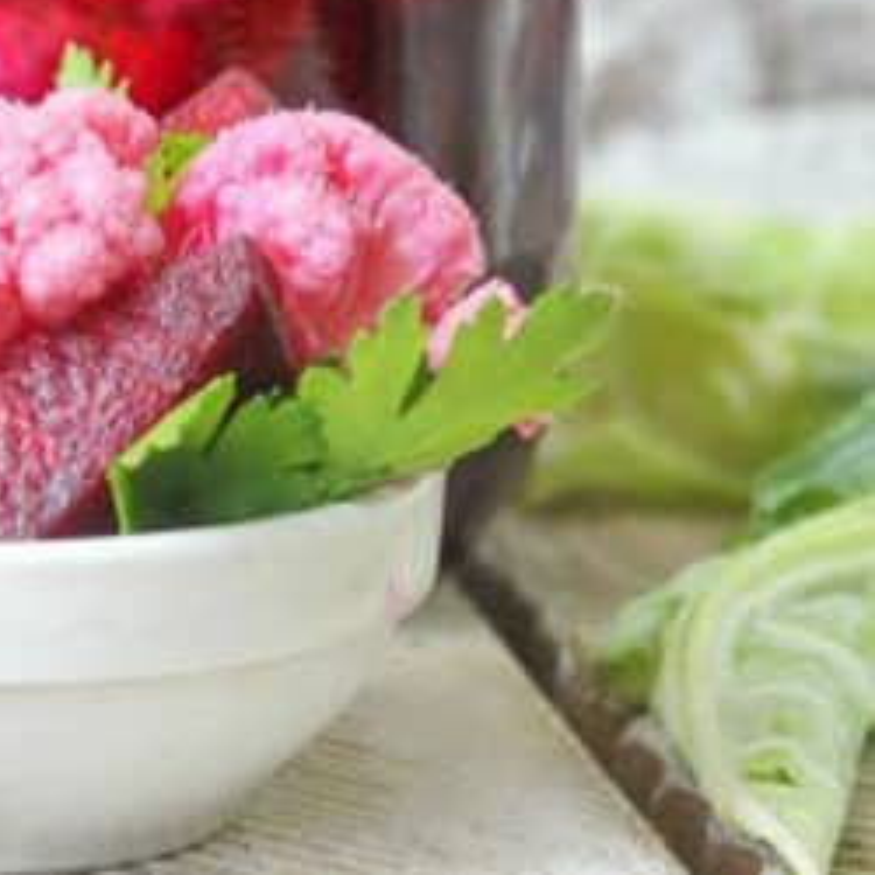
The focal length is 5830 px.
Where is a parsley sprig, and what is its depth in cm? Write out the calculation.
Position in the image: (358, 414)
Edges: (113, 498), (610, 316)
Span in the image = √((610 − 113)² + (498 − 316)²) = 529 px
Actual span ≈ 4.6 cm
Distance from the camera = focal length × actual span / span in the image = 5830 × 4.6 / 529 = 50.7 cm
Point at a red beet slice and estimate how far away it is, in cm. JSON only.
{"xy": [40, 421], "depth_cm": 50.5}
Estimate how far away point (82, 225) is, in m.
0.51
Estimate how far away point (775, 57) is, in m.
0.76
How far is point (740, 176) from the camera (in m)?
0.76
